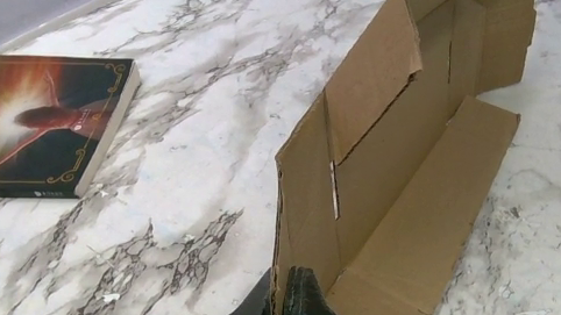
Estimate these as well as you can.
Is the plain brown cardboard box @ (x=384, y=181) inside 10 in of the manipulator's finger tips? Reply YES or NO. YES
Give the along-axis distance from the fingertip plane to the book. 7.7 in
How much lateral travel brings the tool tip in line with the book? left by 8.0 in
